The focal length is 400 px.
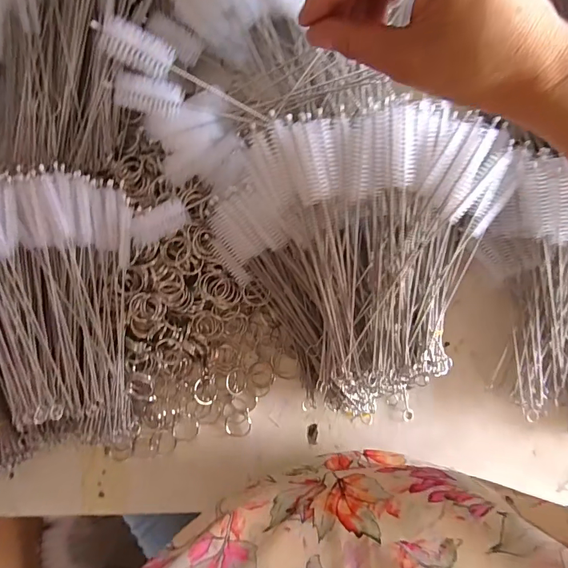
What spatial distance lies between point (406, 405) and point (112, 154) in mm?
349

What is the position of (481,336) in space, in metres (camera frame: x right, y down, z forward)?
(0.172, 0.046, 0.372)

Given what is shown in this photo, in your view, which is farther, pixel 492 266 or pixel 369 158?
pixel 492 266

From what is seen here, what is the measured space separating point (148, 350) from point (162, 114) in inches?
7.94

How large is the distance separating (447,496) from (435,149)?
21.7 centimetres

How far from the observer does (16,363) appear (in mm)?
320

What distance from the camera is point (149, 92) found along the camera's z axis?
291 millimetres

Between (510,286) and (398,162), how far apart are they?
6.26 inches

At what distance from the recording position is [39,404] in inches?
12.61

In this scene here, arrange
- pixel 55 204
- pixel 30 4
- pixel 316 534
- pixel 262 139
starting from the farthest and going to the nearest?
pixel 30 4
pixel 55 204
pixel 262 139
pixel 316 534

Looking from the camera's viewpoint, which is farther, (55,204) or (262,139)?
(55,204)

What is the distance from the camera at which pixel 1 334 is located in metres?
0.312

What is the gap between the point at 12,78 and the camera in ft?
1.150

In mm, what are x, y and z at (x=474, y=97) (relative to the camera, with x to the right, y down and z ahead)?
(92, -92, 206)

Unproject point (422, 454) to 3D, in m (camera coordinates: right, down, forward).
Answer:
(0.120, 0.150, 0.367)

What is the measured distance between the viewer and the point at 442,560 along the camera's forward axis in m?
0.203

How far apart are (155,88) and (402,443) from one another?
1.177 feet

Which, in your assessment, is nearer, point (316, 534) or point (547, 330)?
point (316, 534)

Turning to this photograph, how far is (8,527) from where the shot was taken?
687 millimetres

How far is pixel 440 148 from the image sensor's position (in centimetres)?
28.2

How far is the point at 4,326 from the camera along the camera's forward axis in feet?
1.024

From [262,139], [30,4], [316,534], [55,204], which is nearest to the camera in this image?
[316,534]

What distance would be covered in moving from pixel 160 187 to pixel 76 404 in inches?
8.08
